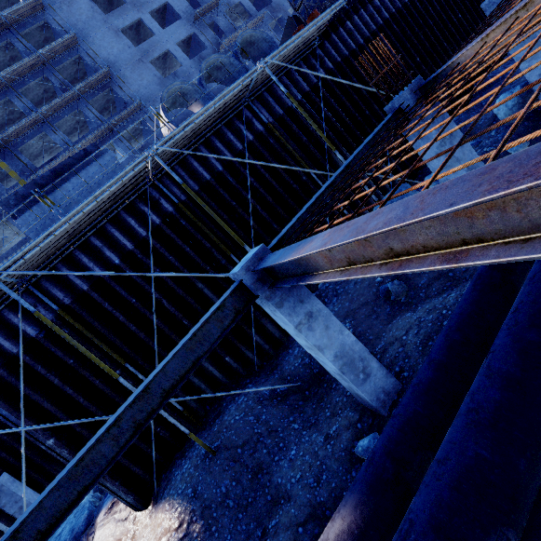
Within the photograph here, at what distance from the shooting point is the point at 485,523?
219 centimetres

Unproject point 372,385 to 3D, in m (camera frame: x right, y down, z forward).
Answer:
(1.72, 1.94, 5.02)

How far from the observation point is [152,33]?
36.4 m

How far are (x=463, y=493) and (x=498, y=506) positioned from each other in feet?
0.74

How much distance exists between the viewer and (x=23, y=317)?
7031 mm

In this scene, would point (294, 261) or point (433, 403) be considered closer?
point (294, 261)

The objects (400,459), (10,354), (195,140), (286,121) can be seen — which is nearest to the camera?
(400,459)

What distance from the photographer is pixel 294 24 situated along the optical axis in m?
16.2

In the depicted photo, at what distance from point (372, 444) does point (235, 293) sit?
11.2 ft

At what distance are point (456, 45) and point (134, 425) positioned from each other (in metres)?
18.8

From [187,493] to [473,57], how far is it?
9.70m

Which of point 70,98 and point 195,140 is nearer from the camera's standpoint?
point 195,140

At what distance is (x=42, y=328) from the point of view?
23.5ft

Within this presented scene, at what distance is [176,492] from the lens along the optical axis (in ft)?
21.8

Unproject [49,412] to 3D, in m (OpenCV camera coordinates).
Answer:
(-5.26, 3.40, 7.01)

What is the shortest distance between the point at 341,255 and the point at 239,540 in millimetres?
5845

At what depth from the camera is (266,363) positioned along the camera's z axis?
8905 millimetres

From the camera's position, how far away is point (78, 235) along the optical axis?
7422mm

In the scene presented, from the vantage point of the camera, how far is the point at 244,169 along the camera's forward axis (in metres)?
9.37

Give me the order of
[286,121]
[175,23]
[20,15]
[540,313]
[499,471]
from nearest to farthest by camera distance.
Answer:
[499,471] → [540,313] → [286,121] → [20,15] → [175,23]

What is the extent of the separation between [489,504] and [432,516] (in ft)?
1.38

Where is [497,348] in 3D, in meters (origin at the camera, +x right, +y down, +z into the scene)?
(2.27, 0.78, 2.99)

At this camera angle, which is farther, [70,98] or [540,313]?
[70,98]
